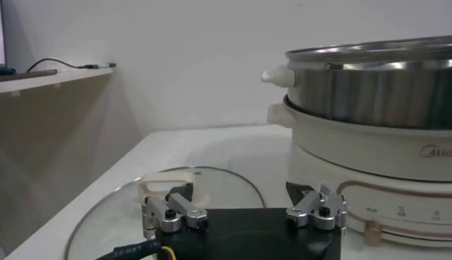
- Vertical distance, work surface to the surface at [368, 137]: 0.136 m
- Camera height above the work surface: 0.236 m
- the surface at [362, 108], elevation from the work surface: 0.166 m
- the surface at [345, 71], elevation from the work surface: 0.203 m
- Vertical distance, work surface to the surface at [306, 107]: 0.156 m
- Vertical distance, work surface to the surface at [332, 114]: 0.156 m
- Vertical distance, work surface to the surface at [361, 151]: 0.118 m
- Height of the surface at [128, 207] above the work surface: 0.000 m
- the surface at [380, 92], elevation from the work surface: 0.183 m
